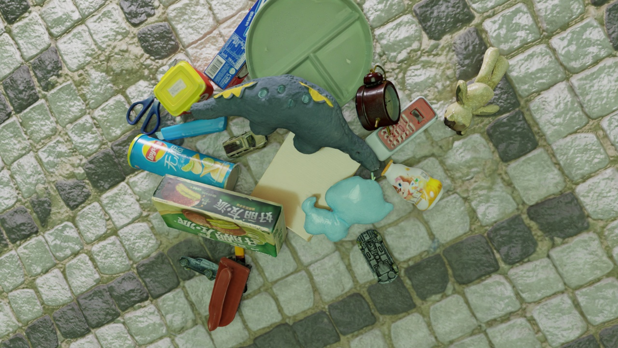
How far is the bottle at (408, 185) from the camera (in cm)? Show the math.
Edges: (385, 166), (438, 201)
Real span ~ 11.4 cm
Span in pixels = sqrt((438 - 385)**2 + (201 - 166)**2) = 64 px
Focal length ~ 440 px
Depth = focal length * real span / span in pixels = 440 * 11.4 / 64 = 78.4 cm
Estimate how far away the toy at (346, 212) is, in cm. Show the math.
Edges: (304, 228), (382, 190)
Real span ~ 16.2 cm
Span in pixels = sqrt((382 - 304)**2 + (228 - 190)**2) = 87 px
Depth = focal length * real span / span in pixels = 440 * 16.2 / 87 = 81.9 cm
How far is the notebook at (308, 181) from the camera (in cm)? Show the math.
Edges: (339, 150), (287, 228)
Real span ~ 18.1 cm
Span in pixels = sqrt((339 - 287)**2 + (228 - 150)**2) = 94 px
Depth = focal length * real span / span in pixels = 440 * 18.1 / 94 = 84.7 cm
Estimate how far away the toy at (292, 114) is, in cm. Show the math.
Edges: (191, 105), (381, 166)
Real span ~ 35.0 cm
Span in pixels = sqrt((381 - 191)**2 + (166 - 105)**2) = 200 px
Depth = focal length * real span / span in pixels = 440 * 35.0 / 200 = 77.0 cm
